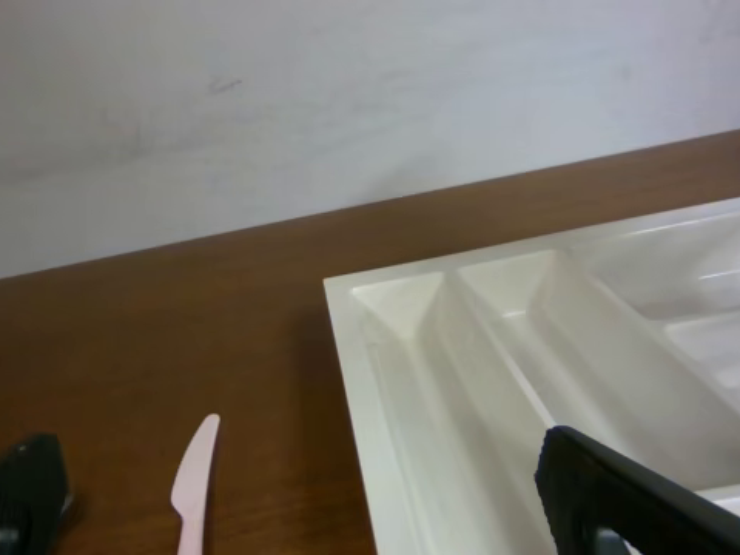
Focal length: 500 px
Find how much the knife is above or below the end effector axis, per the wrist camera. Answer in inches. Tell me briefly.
Looks like 6.9 inches down.
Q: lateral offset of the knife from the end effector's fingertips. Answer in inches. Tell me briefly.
2.7 inches to the left, more or less.
